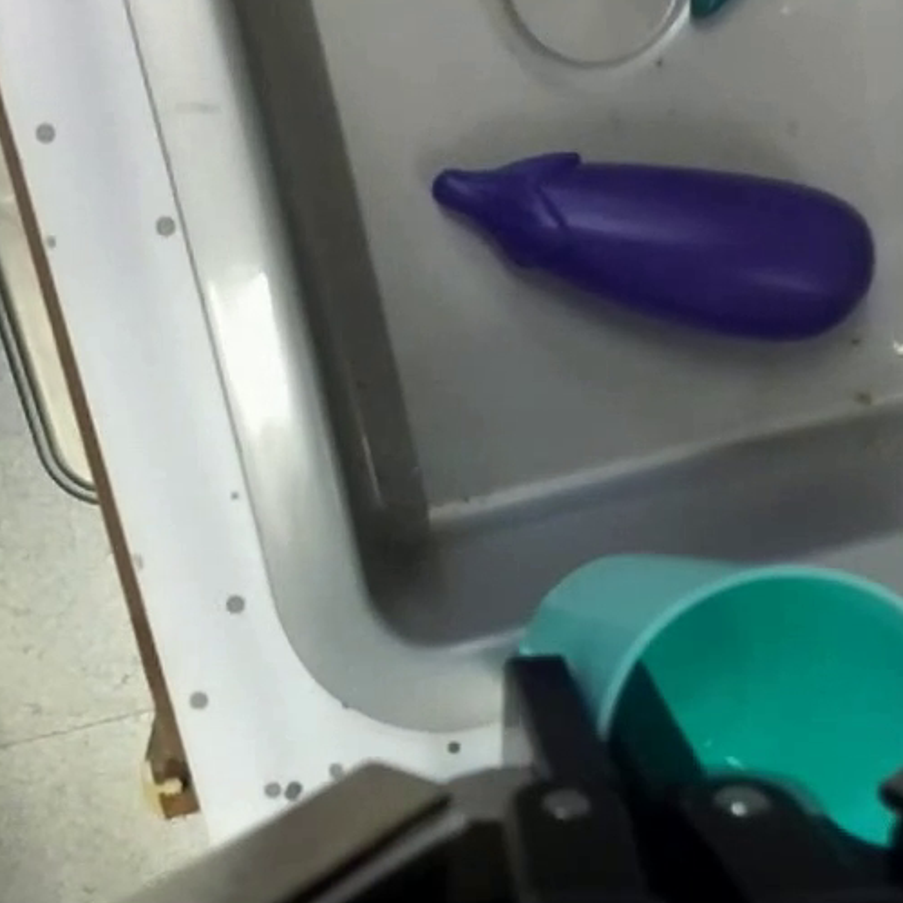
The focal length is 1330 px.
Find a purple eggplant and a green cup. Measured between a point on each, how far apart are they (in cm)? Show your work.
Purple eggplant: at (724, 250), depth ≈ 24.7 cm
Green cup: at (804, 675), depth ≈ 18.3 cm
Difference in the image plane ≈ 7.6 cm
Depth difference = 24.7 − 18.3 = 6.4 cm
Distance = √(difference in the image plane² + depth difference²) = √(7.6² + 6.4²) = 9.9 cm
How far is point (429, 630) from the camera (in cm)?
21.8
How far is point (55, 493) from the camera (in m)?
0.764
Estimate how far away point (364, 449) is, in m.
0.256
